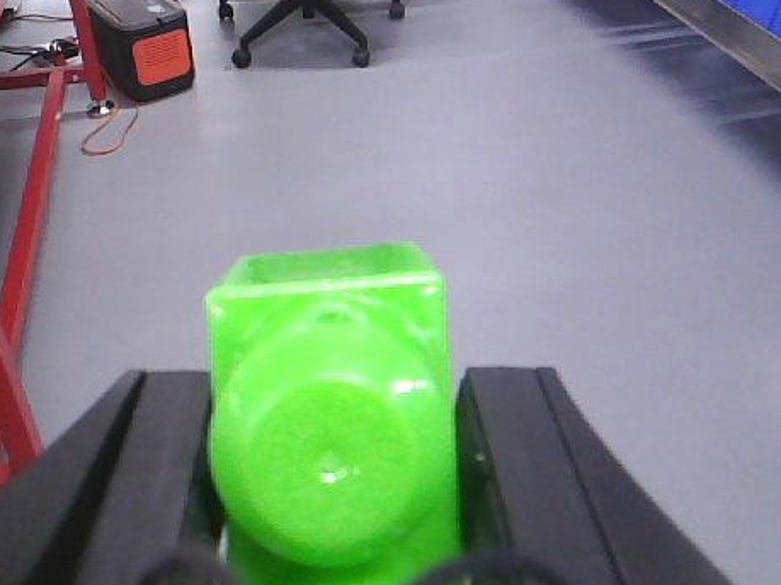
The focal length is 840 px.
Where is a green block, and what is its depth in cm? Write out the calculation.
Pixel: (332, 431)
Opposite edges: (209, 445), (452, 433)
Size in pixels = √((452 − 209)² + (445 − 433)²) = 243 px
Real size ≈ 2.8 cm
Distance = focal length × real size / size in pixels = 840 × 2.8 / 243 = 9.7 cm
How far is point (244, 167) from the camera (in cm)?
215.2
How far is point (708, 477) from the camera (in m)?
1.395
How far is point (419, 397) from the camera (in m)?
0.097
